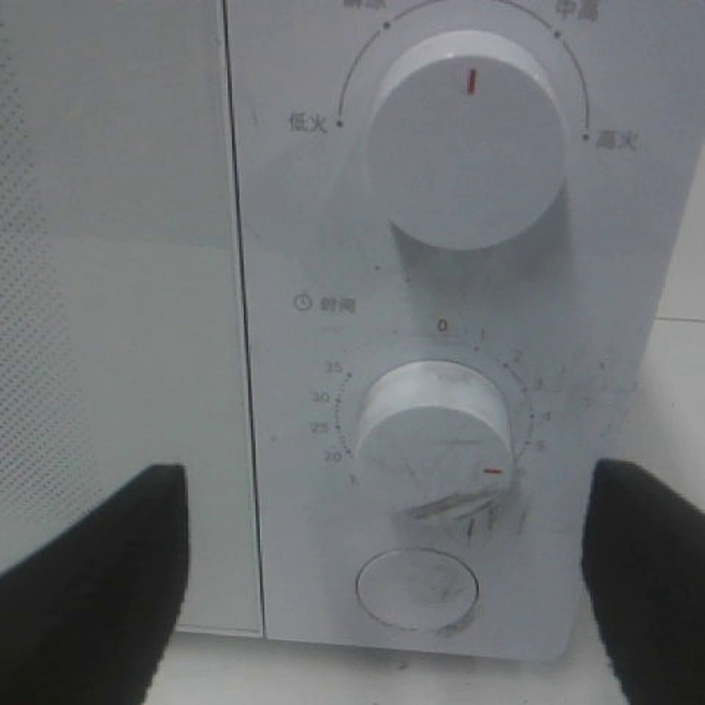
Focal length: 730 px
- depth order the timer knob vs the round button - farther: The round button
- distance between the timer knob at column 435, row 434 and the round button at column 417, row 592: 0.075 metres
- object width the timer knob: 0.036 metres
